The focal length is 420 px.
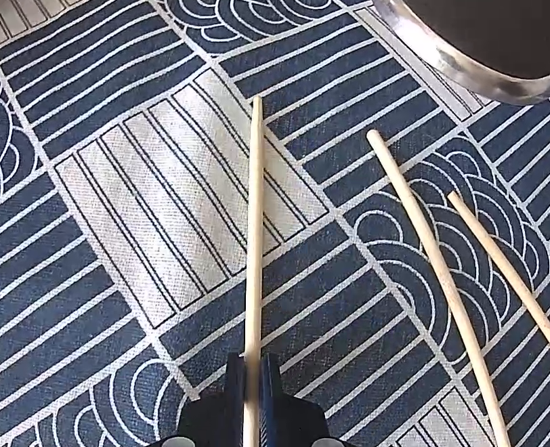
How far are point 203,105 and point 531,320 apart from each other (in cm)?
15.3

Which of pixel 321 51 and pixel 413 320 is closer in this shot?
pixel 413 320

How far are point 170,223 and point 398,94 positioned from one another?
10.6 centimetres

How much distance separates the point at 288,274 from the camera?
135 mm

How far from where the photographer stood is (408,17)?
6.72 inches

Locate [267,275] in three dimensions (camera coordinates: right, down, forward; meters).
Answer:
(-0.002, 0.017, 0.134)

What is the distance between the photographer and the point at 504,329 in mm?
140

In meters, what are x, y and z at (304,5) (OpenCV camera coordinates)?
(0.015, -0.101, 0.175)

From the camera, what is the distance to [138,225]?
0.134 metres

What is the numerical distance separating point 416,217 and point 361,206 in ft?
0.067

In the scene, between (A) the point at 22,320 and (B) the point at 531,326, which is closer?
(A) the point at 22,320

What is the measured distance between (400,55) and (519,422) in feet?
0.532

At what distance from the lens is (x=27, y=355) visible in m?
0.115

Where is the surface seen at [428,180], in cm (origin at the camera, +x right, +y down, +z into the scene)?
(5.9, -1.7, 15.3)

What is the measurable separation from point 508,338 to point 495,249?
3.5 centimetres

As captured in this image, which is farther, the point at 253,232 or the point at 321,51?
the point at 321,51

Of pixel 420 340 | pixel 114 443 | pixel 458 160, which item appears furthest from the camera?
pixel 458 160

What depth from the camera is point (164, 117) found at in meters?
0.148

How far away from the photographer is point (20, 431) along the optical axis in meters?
0.107

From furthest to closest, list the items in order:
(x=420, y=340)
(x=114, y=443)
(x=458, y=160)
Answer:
1. (x=458, y=160)
2. (x=420, y=340)
3. (x=114, y=443)

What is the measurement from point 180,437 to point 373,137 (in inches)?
4.76

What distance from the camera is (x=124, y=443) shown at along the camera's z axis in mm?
112

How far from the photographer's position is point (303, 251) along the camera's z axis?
13.8 cm
